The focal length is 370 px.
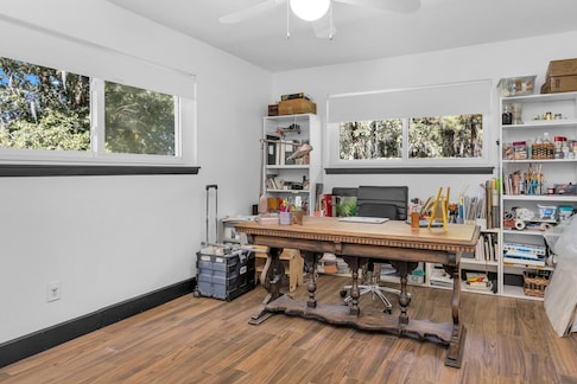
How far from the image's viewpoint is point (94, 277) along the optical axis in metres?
2.93

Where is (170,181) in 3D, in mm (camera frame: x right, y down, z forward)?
(-1081, -97, 3540)

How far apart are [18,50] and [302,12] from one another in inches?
73.0

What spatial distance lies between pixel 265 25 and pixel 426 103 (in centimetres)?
195

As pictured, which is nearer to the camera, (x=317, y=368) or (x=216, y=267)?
(x=317, y=368)

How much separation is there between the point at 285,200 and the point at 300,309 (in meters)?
1.78

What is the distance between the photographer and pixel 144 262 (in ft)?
10.9

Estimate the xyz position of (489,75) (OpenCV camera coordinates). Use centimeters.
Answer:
(211, -123, 373)

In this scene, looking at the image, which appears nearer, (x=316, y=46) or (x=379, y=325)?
(x=379, y=325)

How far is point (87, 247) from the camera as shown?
2878 millimetres

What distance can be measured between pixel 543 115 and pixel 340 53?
2177 millimetres

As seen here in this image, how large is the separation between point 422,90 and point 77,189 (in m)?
3.45

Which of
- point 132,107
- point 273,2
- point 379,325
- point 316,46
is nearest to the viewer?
point 273,2

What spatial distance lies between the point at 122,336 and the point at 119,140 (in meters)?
1.54

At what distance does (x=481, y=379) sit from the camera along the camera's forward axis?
2.04 meters

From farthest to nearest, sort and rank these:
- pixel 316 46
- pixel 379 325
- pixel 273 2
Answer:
1. pixel 316 46
2. pixel 379 325
3. pixel 273 2

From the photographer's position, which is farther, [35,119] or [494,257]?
[494,257]

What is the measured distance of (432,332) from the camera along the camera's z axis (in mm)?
2451

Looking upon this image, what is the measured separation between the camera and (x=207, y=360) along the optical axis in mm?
2382

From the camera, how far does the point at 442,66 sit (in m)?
3.94

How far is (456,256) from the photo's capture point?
86.9 inches

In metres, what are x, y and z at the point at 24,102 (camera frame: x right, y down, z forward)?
(-1.77, -0.61, 2.64)

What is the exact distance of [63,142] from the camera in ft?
9.28
